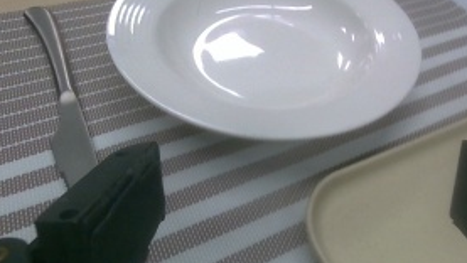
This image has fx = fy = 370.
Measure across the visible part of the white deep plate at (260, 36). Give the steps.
Actual size ≈ 20.4 cm
Edge pixels: (108, 44), (418, 44)
Size in the image = 418 - 108 = 310 px
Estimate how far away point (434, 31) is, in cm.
32.5
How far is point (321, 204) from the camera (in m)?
0.198
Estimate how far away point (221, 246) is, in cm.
18.4
